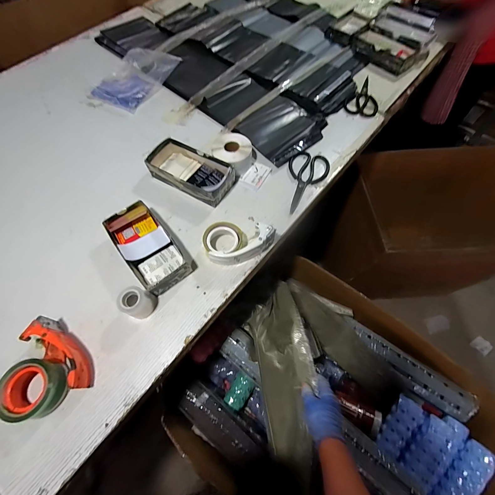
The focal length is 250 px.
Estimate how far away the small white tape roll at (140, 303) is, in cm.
52.1
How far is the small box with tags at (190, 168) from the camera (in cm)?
68.3
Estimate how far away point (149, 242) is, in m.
0.562
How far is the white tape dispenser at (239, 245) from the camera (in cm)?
57.8
